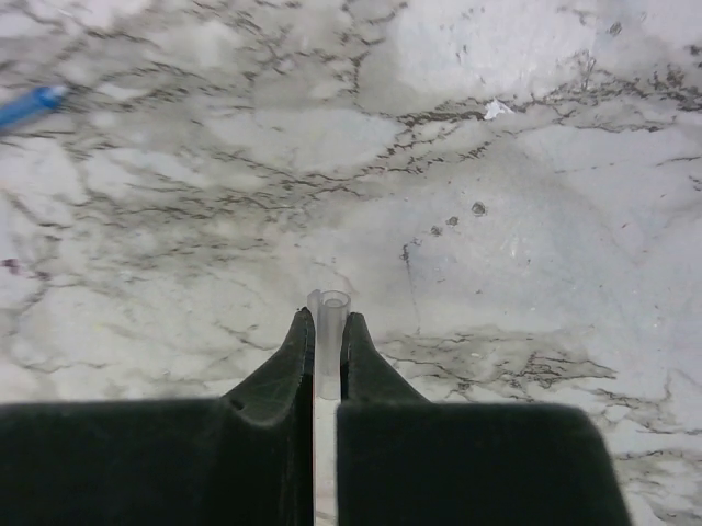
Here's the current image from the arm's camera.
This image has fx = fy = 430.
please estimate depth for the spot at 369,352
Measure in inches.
4.1
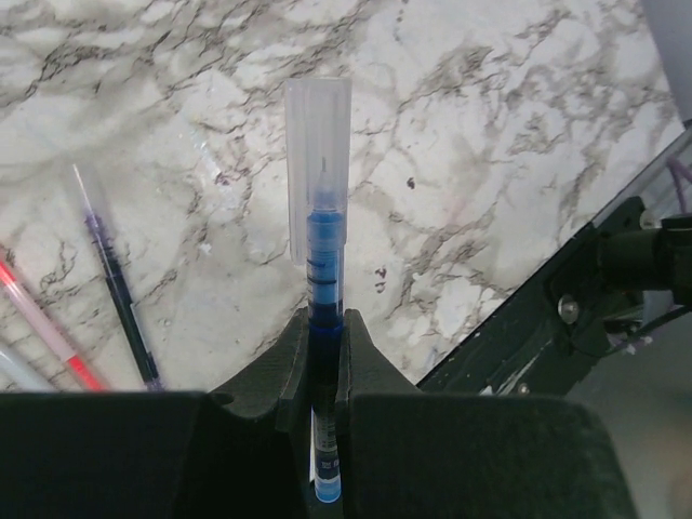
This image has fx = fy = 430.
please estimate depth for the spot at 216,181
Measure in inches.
10.8
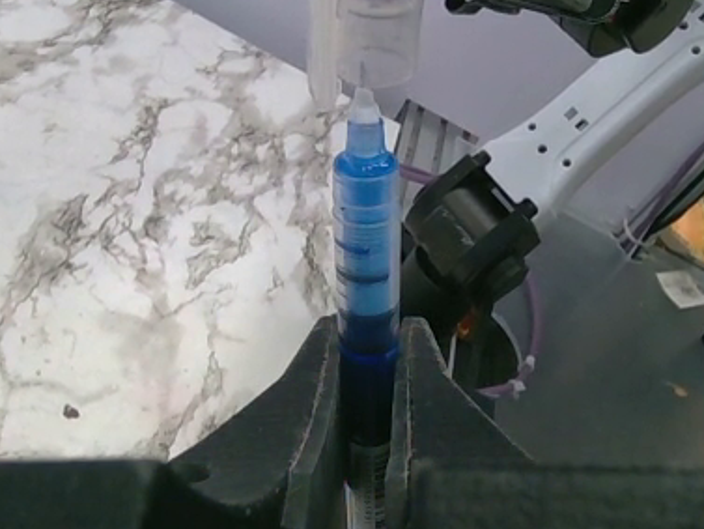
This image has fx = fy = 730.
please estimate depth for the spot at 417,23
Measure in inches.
3.6
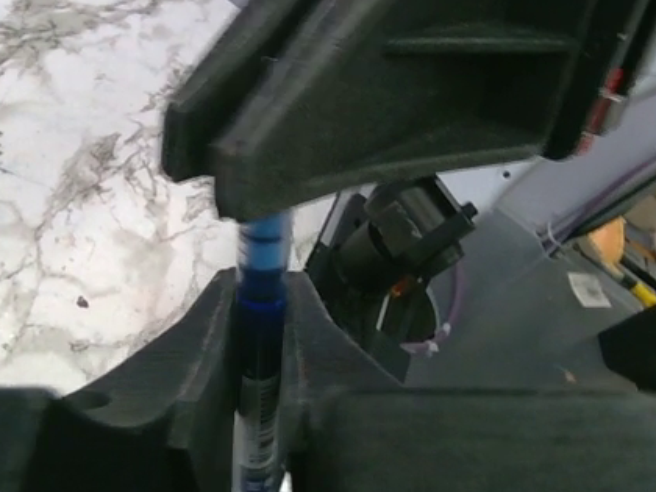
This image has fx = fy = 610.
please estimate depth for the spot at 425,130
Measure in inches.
4.9
